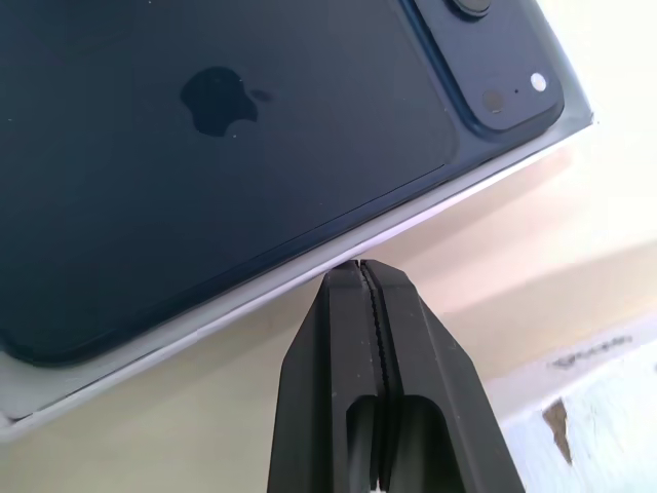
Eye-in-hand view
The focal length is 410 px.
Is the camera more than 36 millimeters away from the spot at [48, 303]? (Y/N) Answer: Y
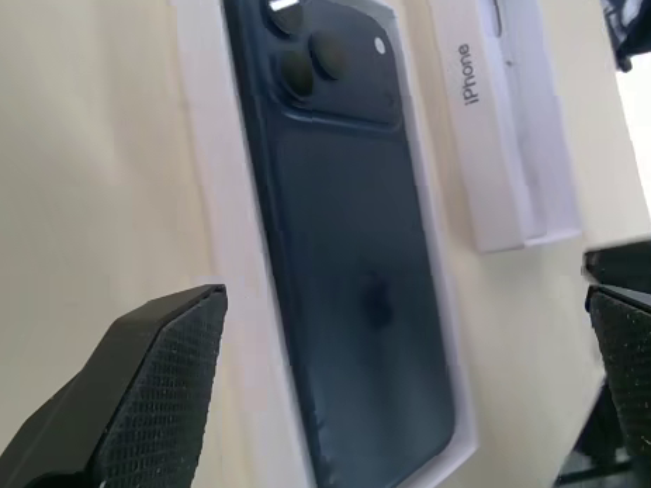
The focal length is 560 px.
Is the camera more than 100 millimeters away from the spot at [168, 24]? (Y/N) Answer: Y
